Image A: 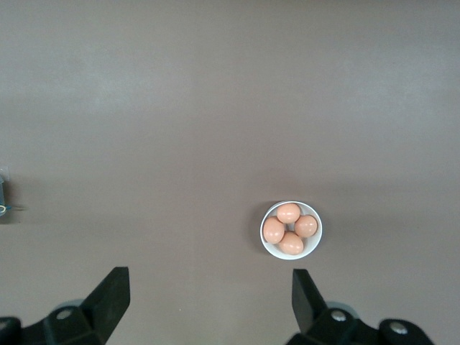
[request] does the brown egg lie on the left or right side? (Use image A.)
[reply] right
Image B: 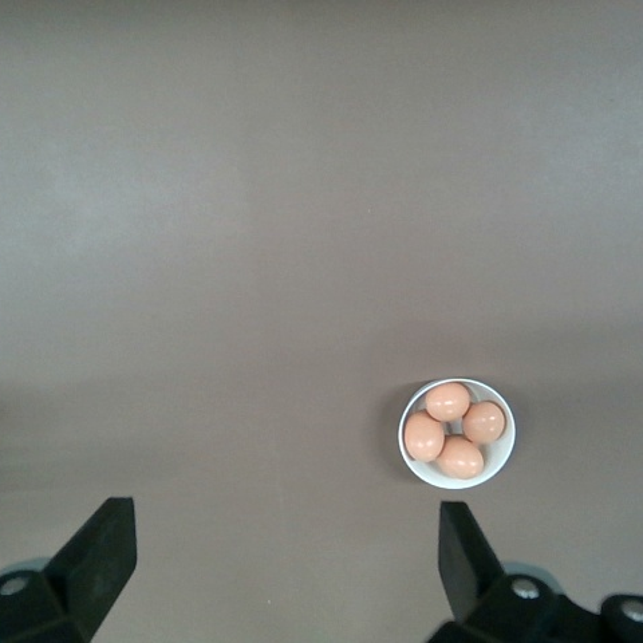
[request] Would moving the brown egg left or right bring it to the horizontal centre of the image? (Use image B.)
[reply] left
